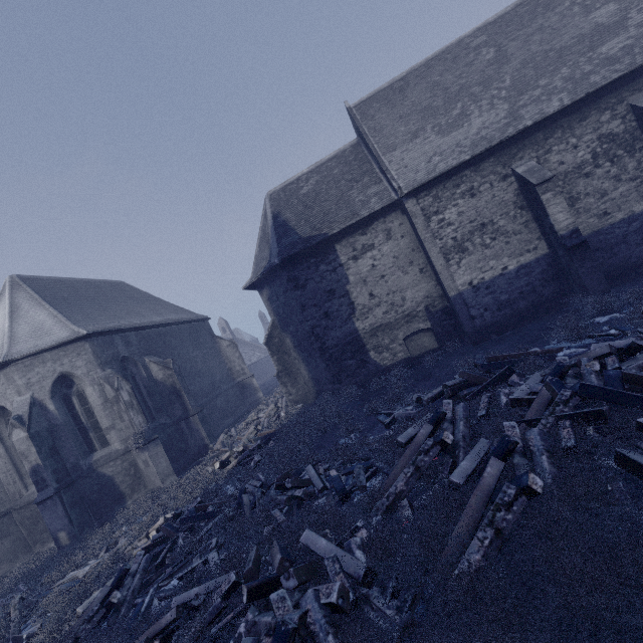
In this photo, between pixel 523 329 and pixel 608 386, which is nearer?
pixel 608 386

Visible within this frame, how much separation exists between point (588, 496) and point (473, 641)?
7.43 feet

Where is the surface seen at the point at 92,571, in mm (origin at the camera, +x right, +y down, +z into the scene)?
(-6310, 6892, 8875)

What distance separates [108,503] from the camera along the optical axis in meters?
13.0

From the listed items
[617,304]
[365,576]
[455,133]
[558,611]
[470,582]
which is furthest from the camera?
[455,133]

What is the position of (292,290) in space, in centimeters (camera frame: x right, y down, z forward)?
(-138, -147, 1545)

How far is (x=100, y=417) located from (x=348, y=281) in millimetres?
12299

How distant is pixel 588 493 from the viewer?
373cm

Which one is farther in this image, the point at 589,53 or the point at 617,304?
the point at 589,53

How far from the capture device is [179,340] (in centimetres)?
1992

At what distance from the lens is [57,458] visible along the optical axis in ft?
40.9

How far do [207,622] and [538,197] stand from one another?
14.9 metres

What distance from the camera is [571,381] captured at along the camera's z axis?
20.9 feet

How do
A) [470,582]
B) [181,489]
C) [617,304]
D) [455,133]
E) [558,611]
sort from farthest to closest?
1. [455,133]
2. [181,489]
3. [617,304]
4. [470,582]
5. [558,611]

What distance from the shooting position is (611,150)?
11.9 meters

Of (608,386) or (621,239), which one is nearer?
(608,386)

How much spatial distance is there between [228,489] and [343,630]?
7.82 metres

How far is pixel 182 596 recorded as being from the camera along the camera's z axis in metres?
5.55

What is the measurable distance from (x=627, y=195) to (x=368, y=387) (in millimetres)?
12112

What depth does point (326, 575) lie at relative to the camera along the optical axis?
4.73m

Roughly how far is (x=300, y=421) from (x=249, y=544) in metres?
7.33

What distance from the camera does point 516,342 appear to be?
1145 centimetres

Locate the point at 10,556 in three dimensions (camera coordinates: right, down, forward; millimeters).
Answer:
(-11977, 9036, 12383)
